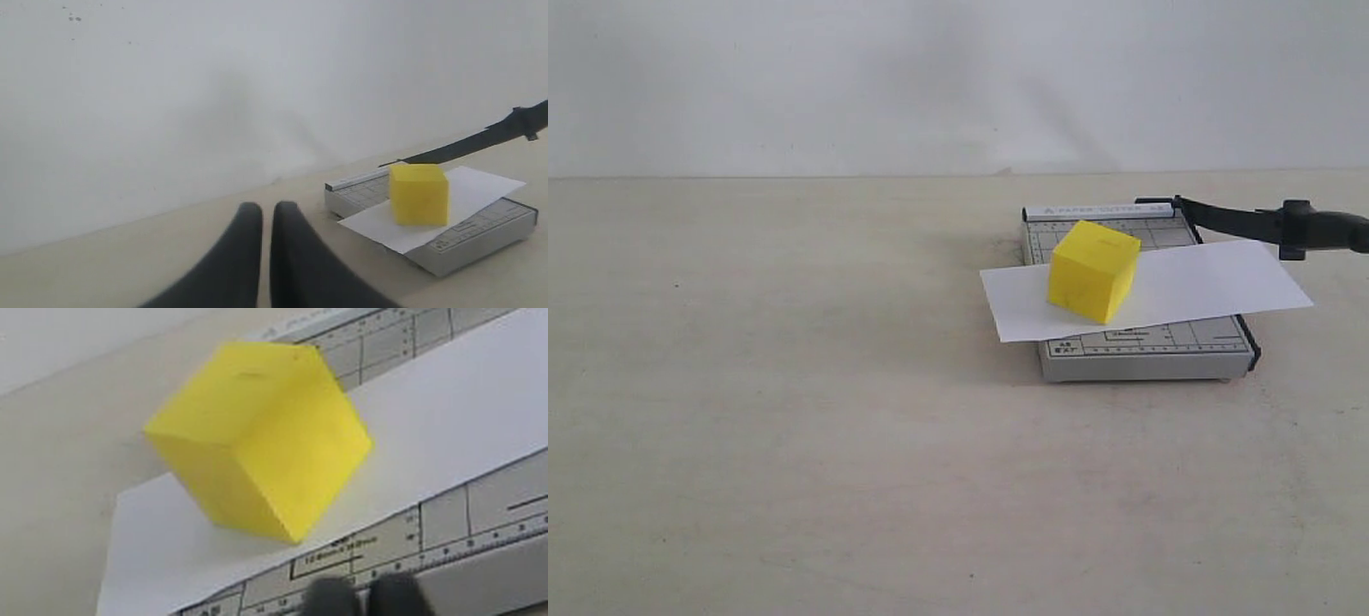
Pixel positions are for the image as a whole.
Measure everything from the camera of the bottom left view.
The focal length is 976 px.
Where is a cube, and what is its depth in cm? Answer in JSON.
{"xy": [262, 440], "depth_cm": 39.3}
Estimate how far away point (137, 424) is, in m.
0.662
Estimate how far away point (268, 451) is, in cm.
39.6
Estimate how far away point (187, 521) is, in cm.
46.2
